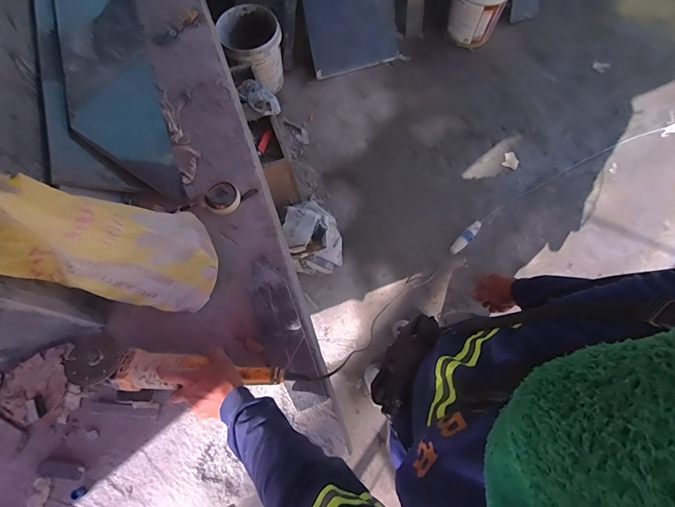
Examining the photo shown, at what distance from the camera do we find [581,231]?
5.383ft

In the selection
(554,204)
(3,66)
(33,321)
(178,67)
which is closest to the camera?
(33,321)

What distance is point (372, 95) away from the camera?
6.151 feet

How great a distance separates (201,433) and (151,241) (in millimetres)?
381

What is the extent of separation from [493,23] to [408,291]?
56.57 inches

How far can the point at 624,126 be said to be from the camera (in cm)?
181.2

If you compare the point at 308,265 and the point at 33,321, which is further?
the point at 308,265

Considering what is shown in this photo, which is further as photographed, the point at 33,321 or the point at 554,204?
the point at 554,204

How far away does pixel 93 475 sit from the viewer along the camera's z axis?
66.7cm

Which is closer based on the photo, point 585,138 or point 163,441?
point 163,441

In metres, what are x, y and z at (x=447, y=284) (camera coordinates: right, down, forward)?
(0.479, 0.133, 1.550)

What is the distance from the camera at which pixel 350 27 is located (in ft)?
6.13

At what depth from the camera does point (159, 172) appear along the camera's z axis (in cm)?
86.7

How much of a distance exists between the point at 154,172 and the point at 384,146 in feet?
3.93

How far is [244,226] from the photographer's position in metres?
0.83

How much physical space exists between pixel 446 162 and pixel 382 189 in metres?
0.36

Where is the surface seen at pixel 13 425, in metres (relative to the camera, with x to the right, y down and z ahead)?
(-0.638, 0.338, 0.703)

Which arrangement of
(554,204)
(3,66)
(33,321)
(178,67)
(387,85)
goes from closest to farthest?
1. (33,321)
2. (3,66)
3. (178,67)
4. (554,204)
5. (387,85)

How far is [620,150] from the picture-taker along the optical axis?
176.7 cm

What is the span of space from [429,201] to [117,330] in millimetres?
1362

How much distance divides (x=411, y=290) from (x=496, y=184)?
691 mm

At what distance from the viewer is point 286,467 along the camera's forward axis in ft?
1.55

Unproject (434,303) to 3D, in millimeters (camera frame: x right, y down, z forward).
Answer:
(416, 216, 1537)
